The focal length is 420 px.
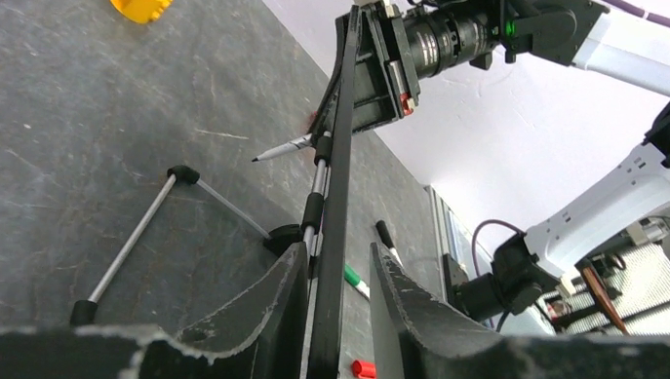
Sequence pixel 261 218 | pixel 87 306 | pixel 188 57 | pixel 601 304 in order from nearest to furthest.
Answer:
1. pixel 87 306
2. pixel 261 218
3. pixel 188 57
4. pixel 601 304

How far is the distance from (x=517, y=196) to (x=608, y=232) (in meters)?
0.376

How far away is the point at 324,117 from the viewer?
0.371 meters

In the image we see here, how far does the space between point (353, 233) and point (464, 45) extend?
0.242 metres

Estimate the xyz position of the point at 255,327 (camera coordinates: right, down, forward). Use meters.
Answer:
(-0.015, 0.026, 0.078)

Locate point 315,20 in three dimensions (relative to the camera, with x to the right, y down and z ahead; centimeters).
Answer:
(-3.3, -28.6, 72.2)

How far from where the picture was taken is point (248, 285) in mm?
327

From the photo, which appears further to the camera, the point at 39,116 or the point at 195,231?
the point at 195,231

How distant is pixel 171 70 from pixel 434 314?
380 mm

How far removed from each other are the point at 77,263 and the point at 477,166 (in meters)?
0.766

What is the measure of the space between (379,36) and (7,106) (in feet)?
0.870

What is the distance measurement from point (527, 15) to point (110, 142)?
35.6 cm

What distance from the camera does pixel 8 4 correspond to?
29.2 centimetres

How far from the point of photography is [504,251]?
1.985 feet

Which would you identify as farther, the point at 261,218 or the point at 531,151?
the point at 531,151

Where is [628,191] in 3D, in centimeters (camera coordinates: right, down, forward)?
(34.8, 0.2, 48.9)

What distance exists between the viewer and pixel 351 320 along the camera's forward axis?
0.408 meters

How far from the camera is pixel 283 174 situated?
0.453 metres

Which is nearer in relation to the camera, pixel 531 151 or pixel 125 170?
pixel 125 170

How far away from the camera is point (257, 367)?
2.53 inches

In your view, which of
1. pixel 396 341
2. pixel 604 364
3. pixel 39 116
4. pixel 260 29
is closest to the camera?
pixel 604 364

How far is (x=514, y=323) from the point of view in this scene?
82.7 cm

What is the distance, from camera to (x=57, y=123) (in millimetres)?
272
